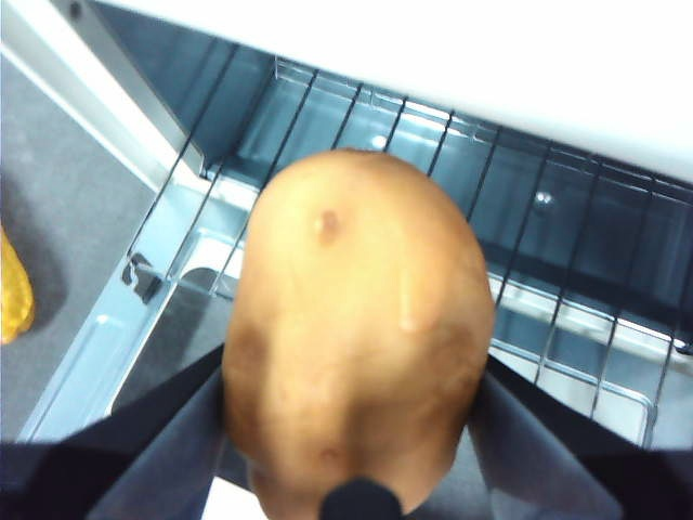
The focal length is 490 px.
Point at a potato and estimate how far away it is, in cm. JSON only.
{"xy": [358, 329], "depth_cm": 8.5}
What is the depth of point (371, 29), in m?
0.088
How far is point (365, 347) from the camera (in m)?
0.086
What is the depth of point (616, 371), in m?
0.264
